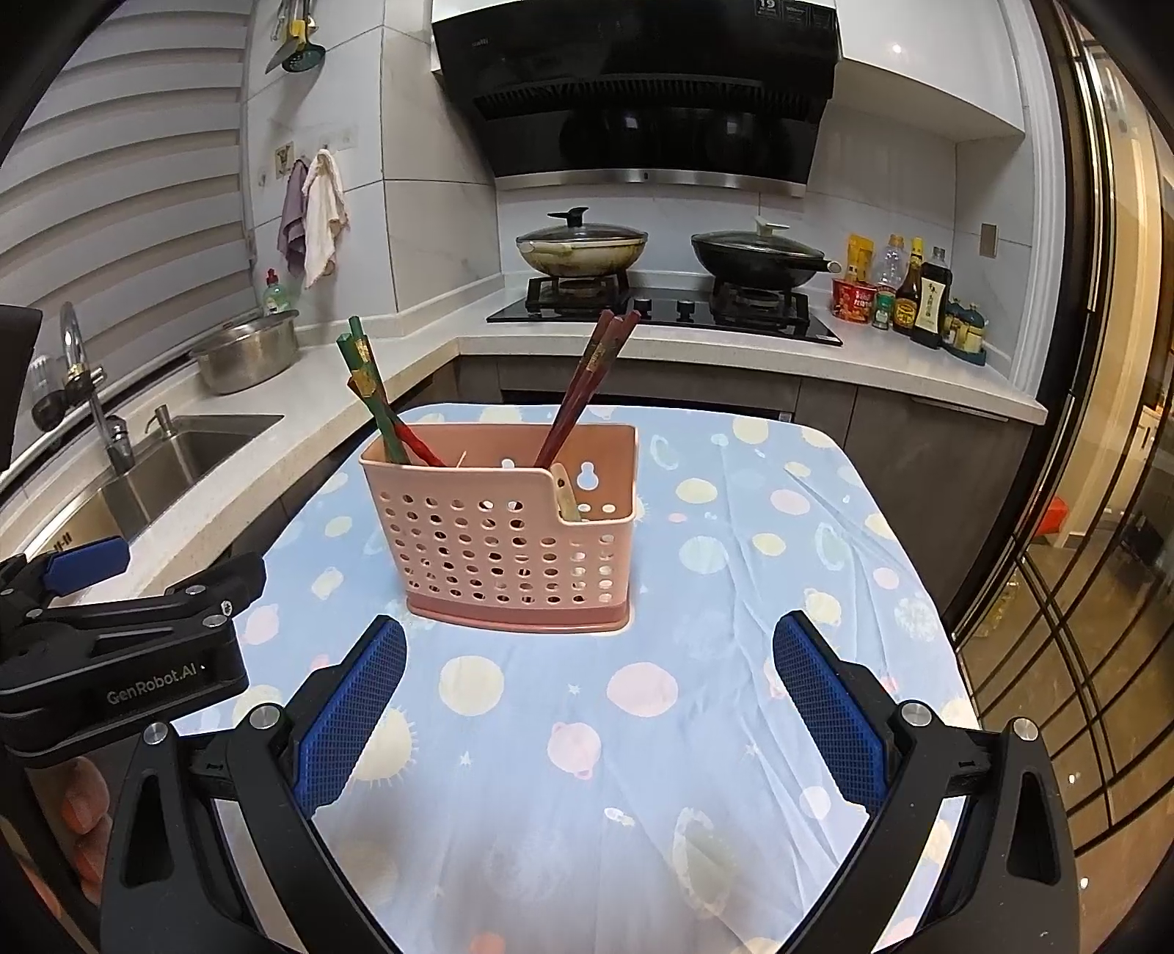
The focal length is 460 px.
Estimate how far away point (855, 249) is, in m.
1.000
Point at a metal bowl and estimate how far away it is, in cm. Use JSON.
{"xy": [246, 352], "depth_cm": 67.7}
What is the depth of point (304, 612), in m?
0.341
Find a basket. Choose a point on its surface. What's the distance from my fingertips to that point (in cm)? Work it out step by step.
Where the fingertips would meet: at (594, 618), depth ≈ 12.9 cm
Basket: at (478, 538), depth ≈ 29.3 cm
Forward = object depth − fingertip depth = 29.3 − 12.9 = 16.4 cm
Right of the fingertips ≈ -7.4 cm
Down from the fingertips ≈ -0.7 cm
Straight-line distance = √(forward² + right² + down²) = √(16.4² + (-7.4)² + (-0.7)²) = 18.0 cm
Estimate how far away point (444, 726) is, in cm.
26.8
